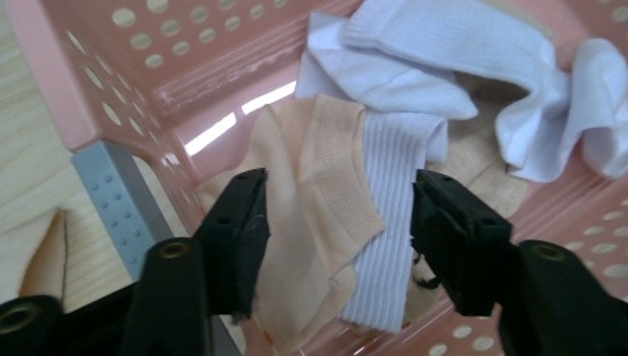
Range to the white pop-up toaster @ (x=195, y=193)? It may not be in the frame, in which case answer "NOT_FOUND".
NOT_FOUND

white ribbed sock visible? Reply YES or NO.
YES

Point to the basket, then give the depth in meters. It may not be in the frame, in which case answer "NOT_FOUND".
(x=214, y=97), 0.183 metres

If you measured from the camera, would the surface at (x=436, y=122) or the surface at (x=22, y=177) be closer?
The surface at (x=436, y=122)

How much distance lies between the surface at (x=24, y=275) and the surface at (x=406, y=331), point to point?
Roughly 0.186 metres

